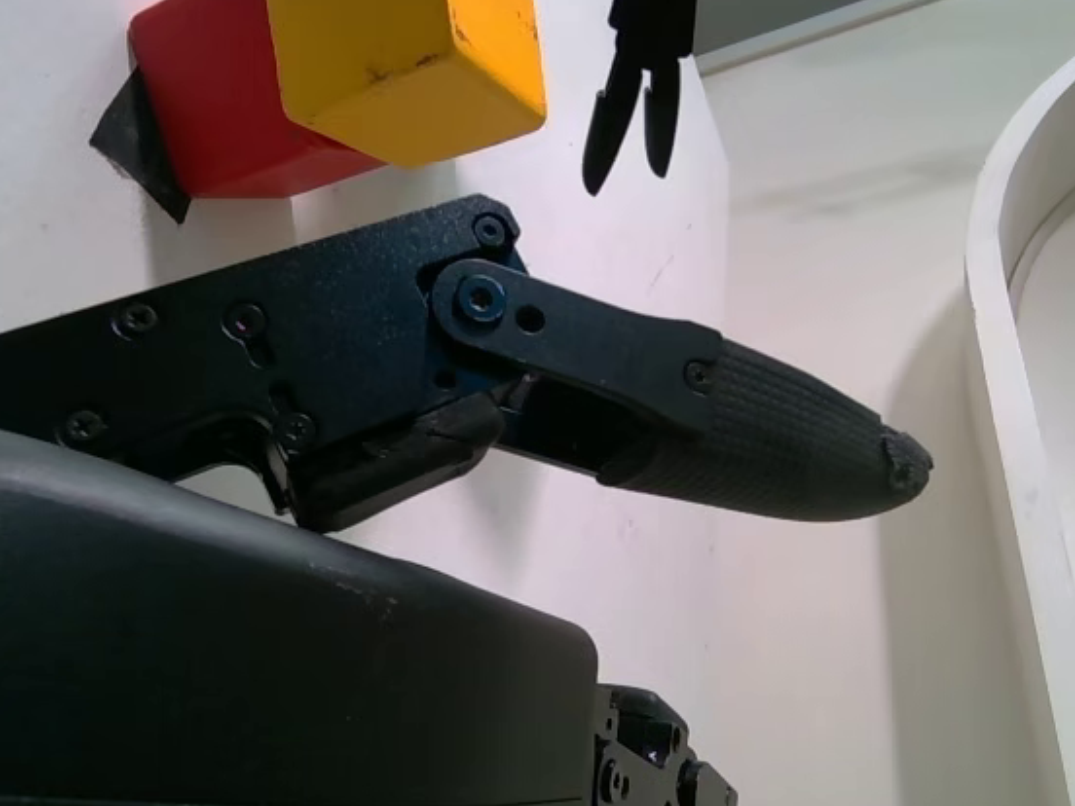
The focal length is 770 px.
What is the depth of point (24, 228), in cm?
16.8
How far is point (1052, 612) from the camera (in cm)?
51.3
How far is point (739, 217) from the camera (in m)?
0.905
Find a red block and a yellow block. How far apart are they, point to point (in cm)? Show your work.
Red block: pixel (203, 51), depth ~ 18.9 cm
Yellow block: pixel (411, 71), depth ~ 16.2 cm
Gap across the image ~ 5.9 cm
Depth gap = 18.9 - 16.2 = 2.7 cm
Distance = sqrt(gap across the image**2 + depth gap**2) = sqrt(5.9**2 + 2.7**2) = 6.5 cm
